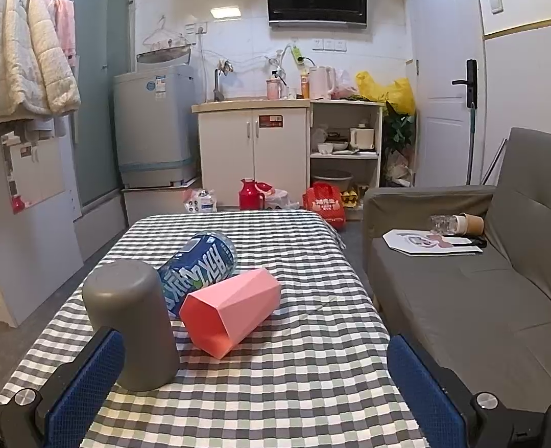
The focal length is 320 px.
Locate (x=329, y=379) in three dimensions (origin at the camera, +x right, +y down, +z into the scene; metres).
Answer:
(0.049, 0.136, 0.250)

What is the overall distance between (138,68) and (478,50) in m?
2.290

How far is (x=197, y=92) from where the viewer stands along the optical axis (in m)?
2.104

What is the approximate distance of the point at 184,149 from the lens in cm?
195.4

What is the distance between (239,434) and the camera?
197mm

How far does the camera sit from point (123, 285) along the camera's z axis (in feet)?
0.699

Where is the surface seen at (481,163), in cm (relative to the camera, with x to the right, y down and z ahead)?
(99.0, -30.0, 126.0)

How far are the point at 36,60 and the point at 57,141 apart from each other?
0.552m

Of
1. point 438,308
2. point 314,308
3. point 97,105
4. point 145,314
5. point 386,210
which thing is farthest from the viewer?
point 97,105

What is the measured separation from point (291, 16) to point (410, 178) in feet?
4.872

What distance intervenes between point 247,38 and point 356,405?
2433 mm

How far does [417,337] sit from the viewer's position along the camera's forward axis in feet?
2.039

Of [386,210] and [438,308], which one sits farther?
[386,210]

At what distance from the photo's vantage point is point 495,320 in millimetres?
595

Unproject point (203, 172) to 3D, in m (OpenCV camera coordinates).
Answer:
(-0.473, -0.346, 2.031)

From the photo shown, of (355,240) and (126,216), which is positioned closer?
(355,240)

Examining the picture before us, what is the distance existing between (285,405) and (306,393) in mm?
23

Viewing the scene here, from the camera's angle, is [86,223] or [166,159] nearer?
[86,223]

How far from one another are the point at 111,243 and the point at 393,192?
1659 mm

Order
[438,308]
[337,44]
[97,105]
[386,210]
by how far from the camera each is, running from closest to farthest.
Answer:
[438,308], [386,210], [97,105], [337,44]

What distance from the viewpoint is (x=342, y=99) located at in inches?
76.57

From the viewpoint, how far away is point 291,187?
6.677 feet

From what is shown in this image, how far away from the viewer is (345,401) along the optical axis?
0.740 feet
